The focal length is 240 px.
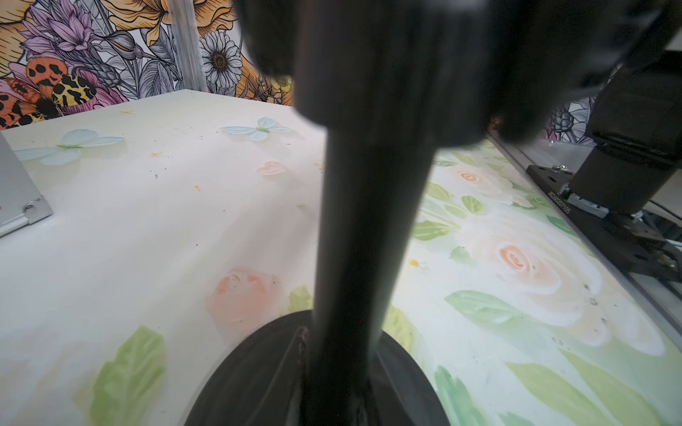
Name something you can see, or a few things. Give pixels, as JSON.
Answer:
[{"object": "dark pole", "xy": [368, 228]}]

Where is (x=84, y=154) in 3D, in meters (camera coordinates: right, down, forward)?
(-0.302, -0.058, 0.288)

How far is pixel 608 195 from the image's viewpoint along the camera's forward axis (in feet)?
0.829

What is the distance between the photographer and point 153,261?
174 millimetres

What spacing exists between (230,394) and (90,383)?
68mm

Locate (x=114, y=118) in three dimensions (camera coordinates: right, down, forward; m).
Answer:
(-0.355, -0.133, 0.386)

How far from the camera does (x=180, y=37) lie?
1.919ft

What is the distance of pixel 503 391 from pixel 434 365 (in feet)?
0.115

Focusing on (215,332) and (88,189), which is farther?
(88,189)

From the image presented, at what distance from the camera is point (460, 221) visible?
0.812ft

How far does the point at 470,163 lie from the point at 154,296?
16.30 inches

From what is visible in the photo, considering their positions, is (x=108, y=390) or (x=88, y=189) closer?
(x=108, y=390)

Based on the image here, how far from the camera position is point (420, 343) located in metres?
0.142

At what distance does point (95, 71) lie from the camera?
0.442 metres

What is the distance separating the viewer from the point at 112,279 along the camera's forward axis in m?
0.159

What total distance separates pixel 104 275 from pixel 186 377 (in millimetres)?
99

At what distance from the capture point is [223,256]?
0.183 meters

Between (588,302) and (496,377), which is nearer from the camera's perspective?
(496,377)
